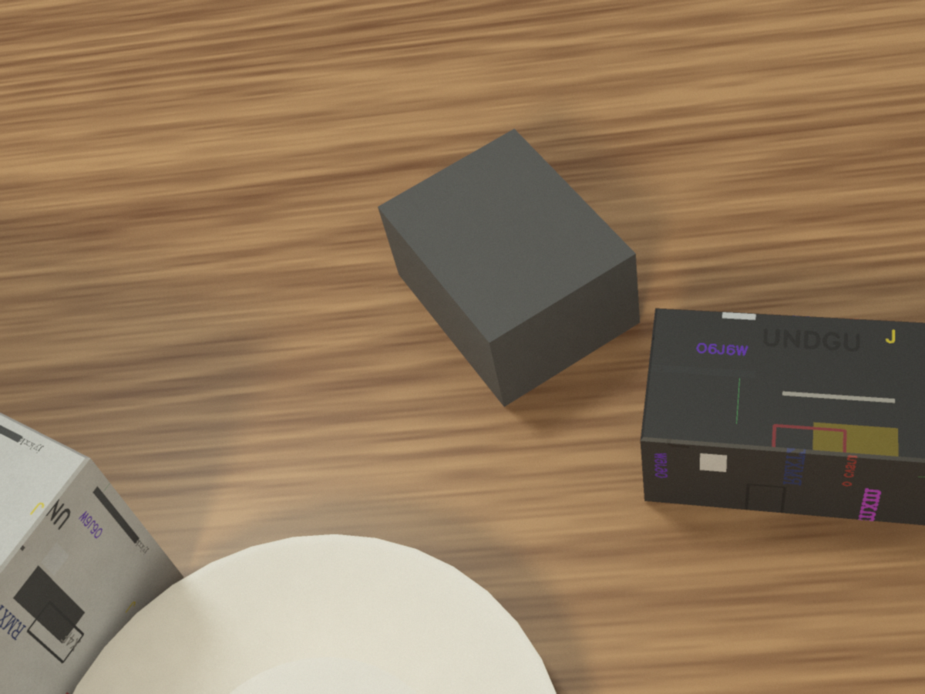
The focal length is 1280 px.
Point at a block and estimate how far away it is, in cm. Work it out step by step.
Location: (512, 265)
Endpoints: (454, 162), (577, 361)
Apparent span = sqrt((577 - 454)^2 + (361 - 162)^2) = 234 px
Physical span ≈ 7.6 cm
Distance = focal length * physical span / apparent span = 1280 * 7.6 / 234 = 41.6 cm
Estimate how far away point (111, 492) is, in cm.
34.0
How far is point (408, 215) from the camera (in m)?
0.407
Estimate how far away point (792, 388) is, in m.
0.350
